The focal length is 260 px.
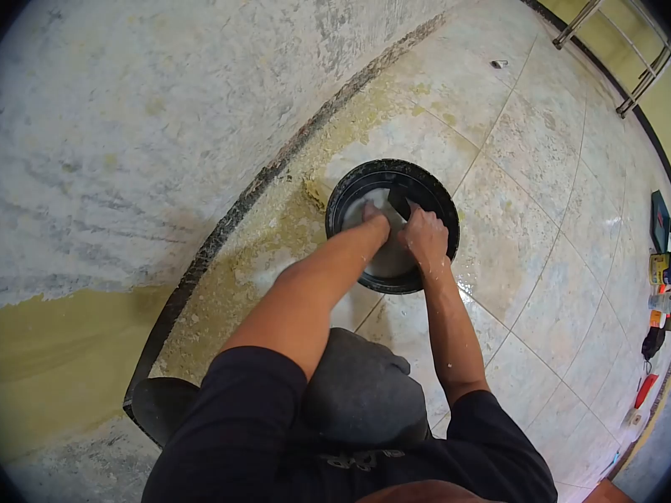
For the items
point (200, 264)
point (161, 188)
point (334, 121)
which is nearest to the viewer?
point (161, 188)

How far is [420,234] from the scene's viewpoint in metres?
0.401

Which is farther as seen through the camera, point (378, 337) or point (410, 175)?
point (378, 337)

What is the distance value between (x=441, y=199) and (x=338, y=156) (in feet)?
1.132

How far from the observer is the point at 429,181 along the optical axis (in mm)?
441

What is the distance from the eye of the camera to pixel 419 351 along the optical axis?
628 millimetres

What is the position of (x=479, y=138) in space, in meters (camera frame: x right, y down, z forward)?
(0.454, -0.357, 0.662)

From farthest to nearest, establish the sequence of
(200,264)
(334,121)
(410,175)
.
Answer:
(334,121)
(200,264)
(410,175)

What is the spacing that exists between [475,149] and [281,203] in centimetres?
60.6

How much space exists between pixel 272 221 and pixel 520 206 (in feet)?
2.434

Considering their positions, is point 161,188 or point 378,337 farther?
point 378,337

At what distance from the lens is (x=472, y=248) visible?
640 mm

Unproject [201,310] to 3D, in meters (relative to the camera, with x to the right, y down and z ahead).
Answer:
(-0.395, 0.175, 0.670)

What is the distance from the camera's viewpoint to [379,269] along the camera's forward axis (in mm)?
535

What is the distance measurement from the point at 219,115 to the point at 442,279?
1.472ft

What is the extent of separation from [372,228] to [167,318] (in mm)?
639

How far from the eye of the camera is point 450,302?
370 millimetres

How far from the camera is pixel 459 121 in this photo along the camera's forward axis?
0.671 meters

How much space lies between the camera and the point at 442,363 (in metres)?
0.373

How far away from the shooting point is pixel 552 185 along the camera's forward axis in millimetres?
627

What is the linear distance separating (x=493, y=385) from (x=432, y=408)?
208 millimetres

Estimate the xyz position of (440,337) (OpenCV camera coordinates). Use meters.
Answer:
(0.170, 0.140, 0.377)

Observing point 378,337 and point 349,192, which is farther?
point 378,337
